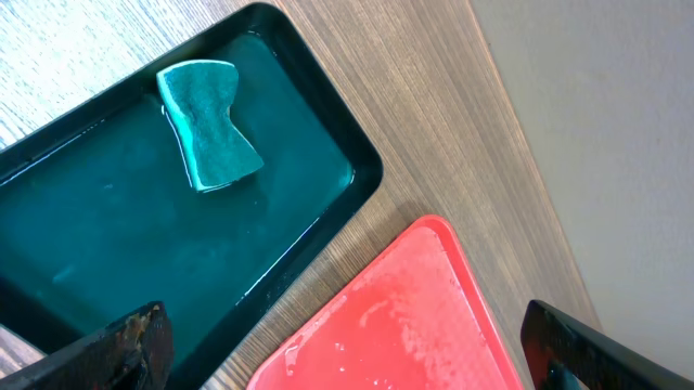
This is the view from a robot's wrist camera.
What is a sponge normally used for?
Cleaning and scrubbing

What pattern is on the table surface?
Wood grain

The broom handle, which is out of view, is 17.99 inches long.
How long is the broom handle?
The broom handle is 17.99 inches long.

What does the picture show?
A dark tray holding a green sponge sits on a wood-look surface near a wet red tray, with gripper fingers at the bottom edge.

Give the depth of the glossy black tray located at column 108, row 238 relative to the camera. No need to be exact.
244 mm

